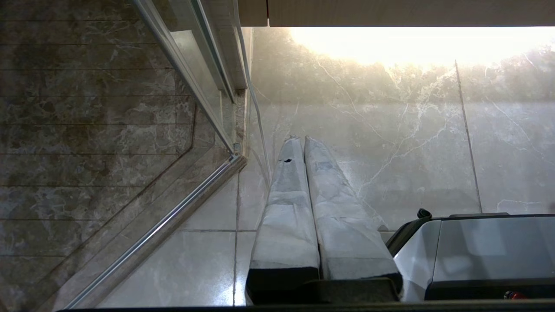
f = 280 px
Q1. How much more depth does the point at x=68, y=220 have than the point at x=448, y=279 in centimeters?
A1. 21.8 cm

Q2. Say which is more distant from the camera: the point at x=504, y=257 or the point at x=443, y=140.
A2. the point at x=443, y=140

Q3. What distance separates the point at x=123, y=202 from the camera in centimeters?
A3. 61.7 cm

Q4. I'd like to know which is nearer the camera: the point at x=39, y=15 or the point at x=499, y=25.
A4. the point at x=499, y=25

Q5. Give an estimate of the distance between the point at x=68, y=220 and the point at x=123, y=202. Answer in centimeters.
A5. 11.8 cm

